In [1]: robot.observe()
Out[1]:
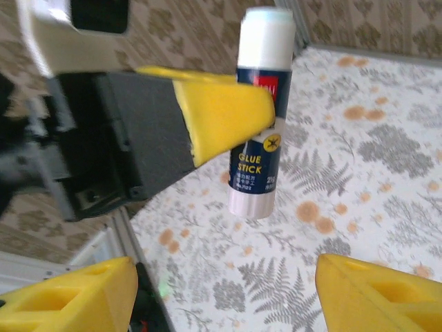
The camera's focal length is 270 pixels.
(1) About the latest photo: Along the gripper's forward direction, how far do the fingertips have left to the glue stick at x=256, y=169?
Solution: 43 mm
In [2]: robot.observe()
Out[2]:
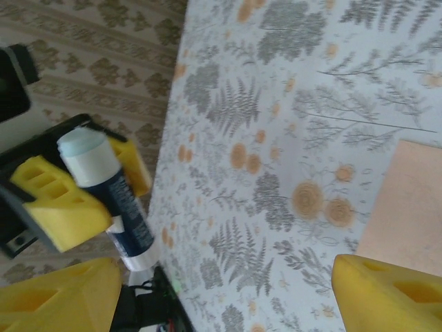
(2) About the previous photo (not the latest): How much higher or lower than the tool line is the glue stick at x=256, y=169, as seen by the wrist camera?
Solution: Up: 17 mm
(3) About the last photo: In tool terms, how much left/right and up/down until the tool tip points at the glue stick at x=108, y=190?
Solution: Left: 62 mm; up: 0 mm
